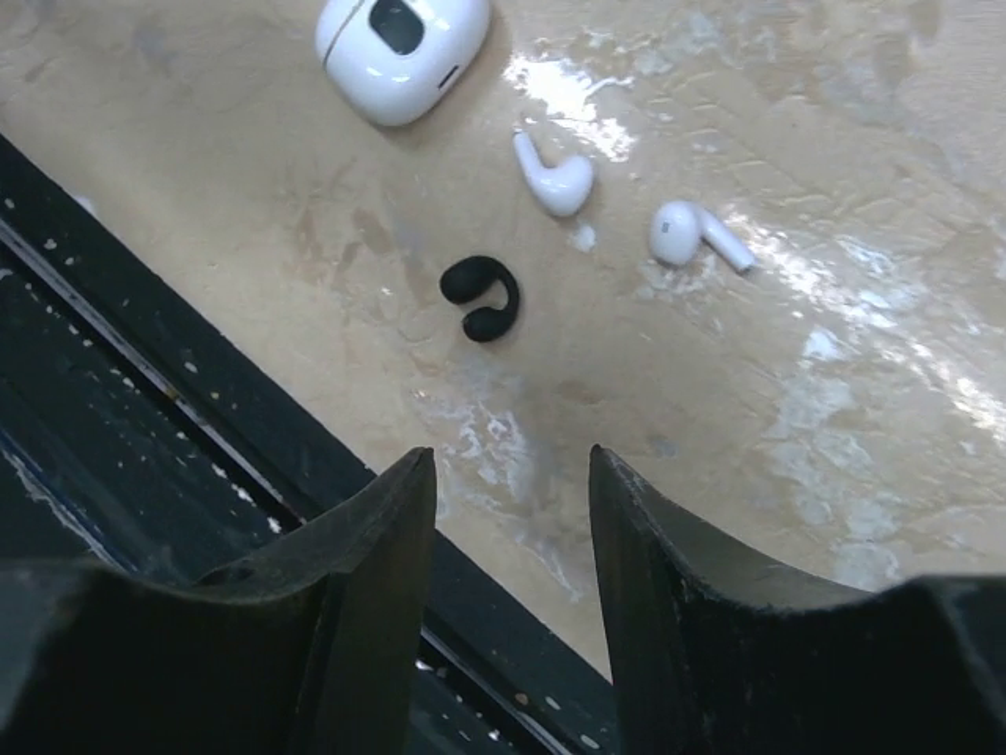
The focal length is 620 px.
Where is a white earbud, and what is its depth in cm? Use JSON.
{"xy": [554, 176], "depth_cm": 18.1}
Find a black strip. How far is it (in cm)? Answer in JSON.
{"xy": [142, 394], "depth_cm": 24.3}
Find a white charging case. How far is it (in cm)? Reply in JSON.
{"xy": [401, 47], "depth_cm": 18.0}
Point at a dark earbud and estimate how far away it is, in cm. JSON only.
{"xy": [477, 290], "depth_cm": 19.7}
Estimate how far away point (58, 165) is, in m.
0.249
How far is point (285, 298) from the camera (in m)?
0.223
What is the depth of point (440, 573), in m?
0.215
